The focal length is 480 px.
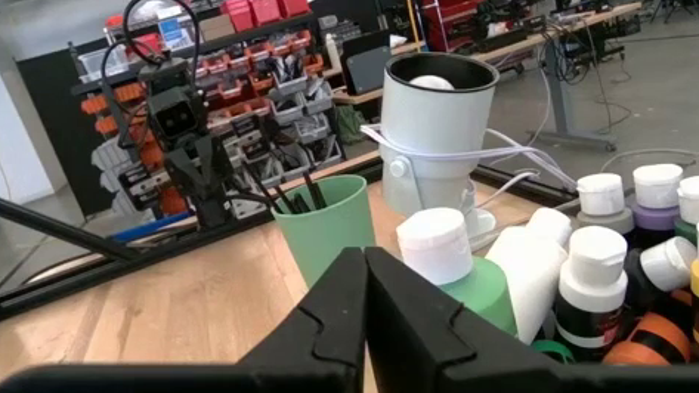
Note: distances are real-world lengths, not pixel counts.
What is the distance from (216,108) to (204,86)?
11.2 cm

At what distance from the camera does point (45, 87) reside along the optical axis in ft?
11.061

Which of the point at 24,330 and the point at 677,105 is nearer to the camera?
the point at 24,330

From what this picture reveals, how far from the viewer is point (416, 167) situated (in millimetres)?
473

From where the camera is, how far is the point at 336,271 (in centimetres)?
9.1

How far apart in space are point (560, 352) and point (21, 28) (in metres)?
5.416

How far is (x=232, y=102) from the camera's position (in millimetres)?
2181

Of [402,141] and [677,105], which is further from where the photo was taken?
[677,105]

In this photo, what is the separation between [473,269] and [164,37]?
2.286m

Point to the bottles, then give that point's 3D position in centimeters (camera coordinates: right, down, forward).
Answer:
(667, 263), at (19.0, 4.0, 30.4)

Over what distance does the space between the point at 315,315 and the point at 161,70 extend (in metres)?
0.597

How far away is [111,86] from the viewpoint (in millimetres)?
2327

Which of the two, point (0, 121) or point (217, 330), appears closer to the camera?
point (217, 330)

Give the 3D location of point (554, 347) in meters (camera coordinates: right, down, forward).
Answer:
(0.118, 0.087, 0.289)

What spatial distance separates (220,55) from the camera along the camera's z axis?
215.0 centimetres

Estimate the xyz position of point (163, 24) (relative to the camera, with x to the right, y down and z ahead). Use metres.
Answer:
(-0.862, -0.796, 2.139)

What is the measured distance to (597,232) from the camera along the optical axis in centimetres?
28.9

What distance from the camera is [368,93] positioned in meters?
2.263
